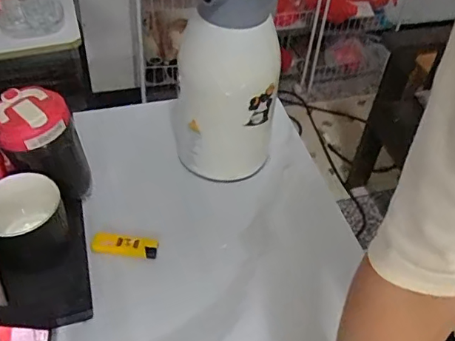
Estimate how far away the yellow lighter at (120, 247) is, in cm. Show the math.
Edges: (91, 242), (157, 250)
Actual span ≈ 8.6 cm
Apparent span = √((157 − 91)² + (250 − 242)²) = 66 px
Focal length ≈ 490 px
Distance = focal length × actual span ÷ apparent span = 490 × 8.6 ÷ 66 = 63.8 cm
